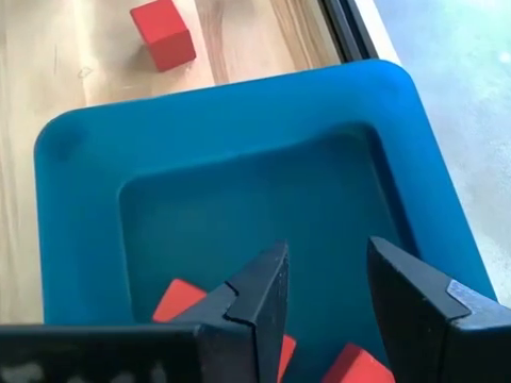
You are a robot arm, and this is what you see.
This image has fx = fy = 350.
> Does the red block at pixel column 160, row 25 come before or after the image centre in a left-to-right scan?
before
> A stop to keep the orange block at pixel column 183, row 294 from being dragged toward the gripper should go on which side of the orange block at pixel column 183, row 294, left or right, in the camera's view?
right
